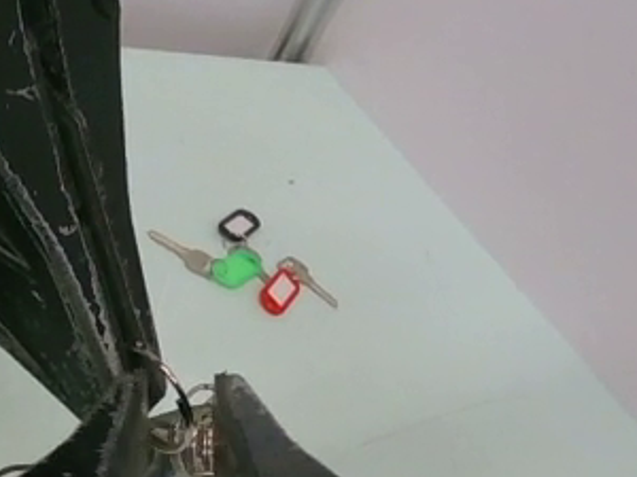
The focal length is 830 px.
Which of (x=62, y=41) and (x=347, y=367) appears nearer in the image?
(x=62, y=41)

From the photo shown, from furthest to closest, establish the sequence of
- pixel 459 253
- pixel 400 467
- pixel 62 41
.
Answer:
pixel 459 253 > pixel 400 467 > pixel 62 41

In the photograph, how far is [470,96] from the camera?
0.781 meters

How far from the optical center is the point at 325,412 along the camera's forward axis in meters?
0.521

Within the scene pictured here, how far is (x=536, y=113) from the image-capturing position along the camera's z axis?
0.734m

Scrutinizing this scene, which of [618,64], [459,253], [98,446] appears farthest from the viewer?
[459,253]

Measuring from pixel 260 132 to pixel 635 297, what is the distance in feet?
1.089

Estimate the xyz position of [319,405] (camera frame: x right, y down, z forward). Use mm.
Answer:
(0, 106, 523)

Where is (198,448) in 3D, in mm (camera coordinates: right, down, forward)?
(-27, 48, 184)

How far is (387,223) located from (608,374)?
213 millimetres

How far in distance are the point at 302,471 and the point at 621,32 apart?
2.133 feet

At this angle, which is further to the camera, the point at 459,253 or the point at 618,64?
the point at 459,253

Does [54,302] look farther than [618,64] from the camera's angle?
No

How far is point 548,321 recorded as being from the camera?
0.732 meters

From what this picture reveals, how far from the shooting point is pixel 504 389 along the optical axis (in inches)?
24.85

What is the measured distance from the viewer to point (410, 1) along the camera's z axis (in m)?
0.825

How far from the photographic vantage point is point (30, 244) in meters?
0.140

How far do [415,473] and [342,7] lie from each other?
533 millimetres

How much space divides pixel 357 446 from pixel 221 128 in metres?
0.324

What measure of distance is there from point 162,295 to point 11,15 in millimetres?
414

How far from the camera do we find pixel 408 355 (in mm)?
606

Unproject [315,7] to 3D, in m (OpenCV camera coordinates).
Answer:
(-0.007, -0.239, 0.891)

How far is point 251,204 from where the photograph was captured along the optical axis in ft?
2.153
